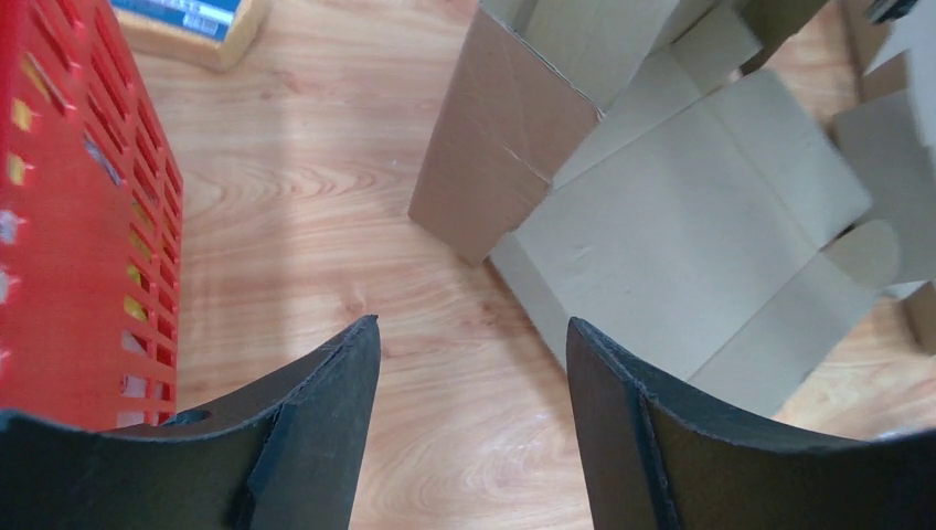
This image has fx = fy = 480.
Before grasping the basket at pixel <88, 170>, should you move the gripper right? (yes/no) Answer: no
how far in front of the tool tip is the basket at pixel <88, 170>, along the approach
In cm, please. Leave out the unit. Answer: 4.6
